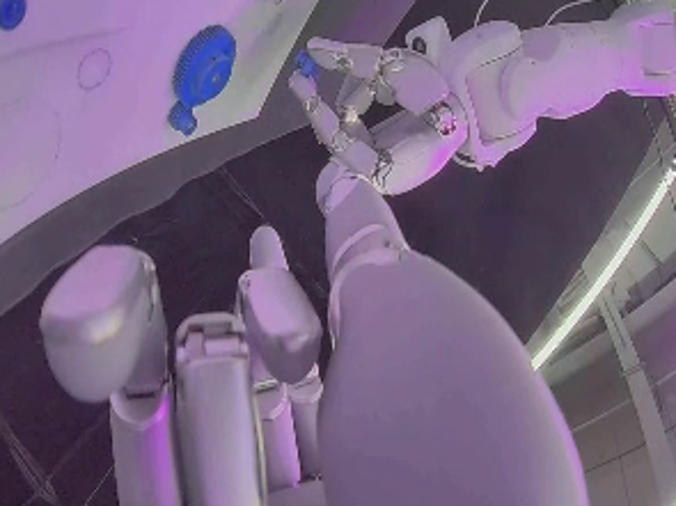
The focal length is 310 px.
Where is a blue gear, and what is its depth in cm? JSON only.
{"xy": [205, 58], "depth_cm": 20.2}
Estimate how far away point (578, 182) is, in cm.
92.6
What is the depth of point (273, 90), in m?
0.392
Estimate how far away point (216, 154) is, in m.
0.375
